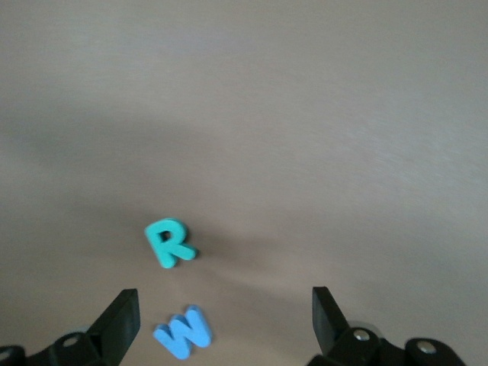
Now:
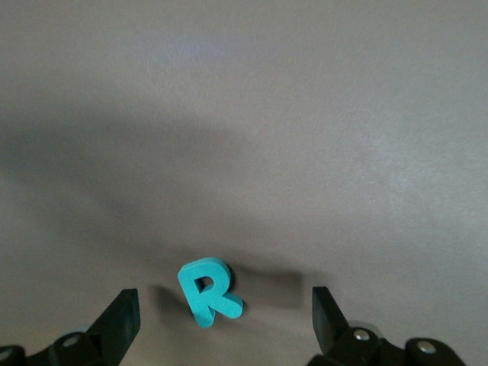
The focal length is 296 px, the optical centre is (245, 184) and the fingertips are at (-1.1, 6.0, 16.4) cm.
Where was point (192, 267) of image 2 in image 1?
[156, 224]
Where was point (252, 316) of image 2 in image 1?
[204, 260]
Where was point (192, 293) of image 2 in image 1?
[156, 242]
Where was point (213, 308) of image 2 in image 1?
[172, 253]
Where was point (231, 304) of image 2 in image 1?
[186, 250]
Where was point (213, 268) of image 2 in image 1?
[172, 225]
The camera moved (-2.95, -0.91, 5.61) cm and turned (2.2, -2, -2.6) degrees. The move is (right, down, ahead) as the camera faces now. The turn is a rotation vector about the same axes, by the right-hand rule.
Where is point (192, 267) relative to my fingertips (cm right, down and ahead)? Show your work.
Same point in image 1: (156, 224)
Lens distortion: small
Without the rotation = (156, 224) rotated by (-2.2, 2, 2.6) degrees = (165, 231)
Shift in y = 231 − 267 = -36 px
Pixels from centre = 231 − 184 = 47 px
Depth = (focal length × move down − pixels from centre × move ahead) ÷ shift = (296 × (-0.91) − 47 × 5.61) ÷ (-36) = (-269.36 − 263.67) ÷ (-36) = -533.03 ÷ (-36) = 14.8 cm
Right of the camera = (x − centre x) × depth ÷ focal length = (192 − 245) × 14.8 ÷ 296 = -2.7 cm
Down from the camera = (y − centre y) × depth ÷ focal length = (267 − 184) × 14.8 ÷ 296 = 4.2 cm
From the fingertips = (right, down, depth) − fingertips = (-2.7, 4.2, 14.8) − (-1.1, 6.0, 16.4) = (-1.6, -1.8, -1.6) cm
Is that point where the fingertips would close? no
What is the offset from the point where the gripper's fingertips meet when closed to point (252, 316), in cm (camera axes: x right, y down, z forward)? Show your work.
Same point in image 1: (204, 260)
Lens distortion: small
Without the rotation = (204, 260) rotated by (-2.2, 2, 2.6) degrees = (210, 270)
Shift in y = 270 − 316 = -46 px
Pixels from centre = 270 − 184 = 86 px
Depth = (focal length × move down − pixels from centre × move ahead) ÷ shift = (296 × (-0.91) − 86 × 5.61) ÷ (-46) = (-269.36 − 482.46) ÷ (-46) = -751.82 ÷ (-46) = 16.3 cm
Right of the camera ≈ 0.3 cm
Down from the camera ≈ 7.4 cm
From the fingertips = (right, down, depth) − fingertips = (0.3, 7.4, 16.3) − (-1.1, 6.0, 16.4) = (1.4, 1.4, -0.1) cm
Is that point where the fingertips would close? maybe
